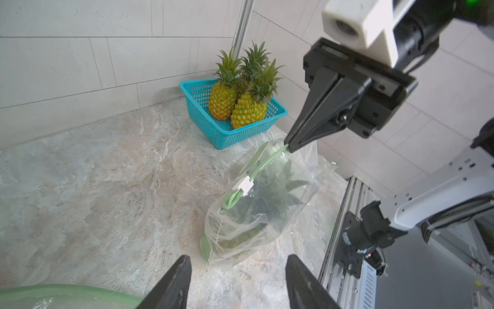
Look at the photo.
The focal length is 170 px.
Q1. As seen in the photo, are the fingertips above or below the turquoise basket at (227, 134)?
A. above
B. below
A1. B

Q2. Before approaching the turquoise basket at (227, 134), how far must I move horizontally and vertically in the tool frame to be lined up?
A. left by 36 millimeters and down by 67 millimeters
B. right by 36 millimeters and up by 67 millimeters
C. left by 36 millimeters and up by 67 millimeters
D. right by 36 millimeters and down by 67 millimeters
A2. A

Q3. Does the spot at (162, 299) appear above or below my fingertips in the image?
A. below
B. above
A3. A

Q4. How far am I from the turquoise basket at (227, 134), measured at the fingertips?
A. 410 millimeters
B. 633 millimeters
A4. A

